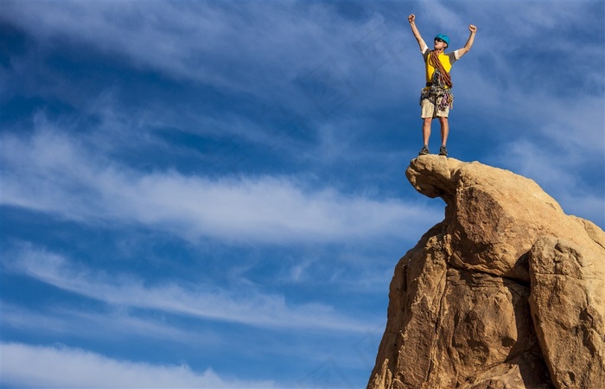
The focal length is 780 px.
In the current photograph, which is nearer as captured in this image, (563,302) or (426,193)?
(563,302)

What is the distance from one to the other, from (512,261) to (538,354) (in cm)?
193

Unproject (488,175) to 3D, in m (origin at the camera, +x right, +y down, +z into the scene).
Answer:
(4.06, -0.42, 17.03)

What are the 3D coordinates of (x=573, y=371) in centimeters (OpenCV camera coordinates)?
(516, 336, 1486)

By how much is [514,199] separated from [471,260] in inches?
63.3

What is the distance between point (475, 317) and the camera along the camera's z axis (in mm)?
16016

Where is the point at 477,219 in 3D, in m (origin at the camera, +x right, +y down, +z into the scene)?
(3.66, 0.52, 16.33)

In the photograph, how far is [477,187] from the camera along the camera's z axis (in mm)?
16547

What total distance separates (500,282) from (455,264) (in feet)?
3.46

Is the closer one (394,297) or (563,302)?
(563,302)

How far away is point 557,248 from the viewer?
51.3 feet

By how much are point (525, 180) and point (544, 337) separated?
161 inches

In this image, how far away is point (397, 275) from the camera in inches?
741

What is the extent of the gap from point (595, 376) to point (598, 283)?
182 centimetres

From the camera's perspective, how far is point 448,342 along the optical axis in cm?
1639

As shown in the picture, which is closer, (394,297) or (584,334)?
(584,334)

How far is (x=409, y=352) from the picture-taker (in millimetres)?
16906

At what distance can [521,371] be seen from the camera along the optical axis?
50.9ft

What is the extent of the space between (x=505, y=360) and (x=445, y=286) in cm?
198

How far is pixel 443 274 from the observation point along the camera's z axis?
17.0 m

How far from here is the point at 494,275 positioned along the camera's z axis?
16.3 metres
